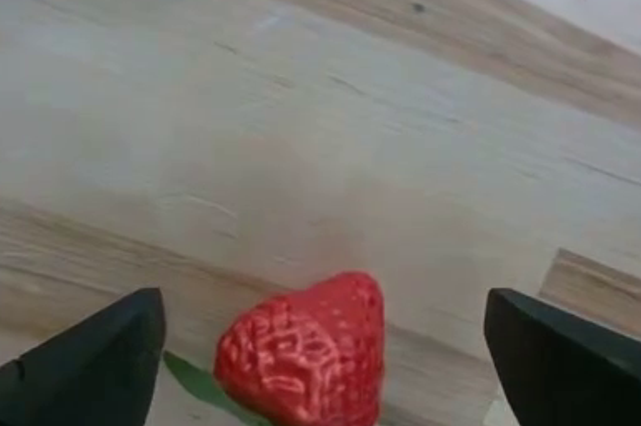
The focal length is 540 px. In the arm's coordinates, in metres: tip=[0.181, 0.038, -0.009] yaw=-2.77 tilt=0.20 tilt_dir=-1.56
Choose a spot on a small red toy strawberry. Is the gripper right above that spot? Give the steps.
Small red toy strawberry: pixel (305, 358)
Spot straight below the gripper: (341, 312)
Offset right in the image ≈ -0.009 m
Offset up in the image ≈ 0.000 m
Image right, in the arm's axes = (cos(yaw), sin(yaw)) = (cos(-2.77), sin(-2.77)) = (-0.932, -0.363)
Image up, in the arm's axes = (-sin(yaw), cos(yaw)) = (0.363, -0.932)
Move = offset right × image right + offset up × image up = -0.009 × (-0.932, -0.363) + 0.000 × (0.363, -0.932) = (0.008, 0.003) m
New position = tip + move = (0.181, 0.038) + (0.008, 0.003) = (0.189, 0.041) m
Length of the move = √(0.008² + 0.003²) = 0.009 m
Lined up (within 0.02 m)? 0.009 < 0.02, so yes
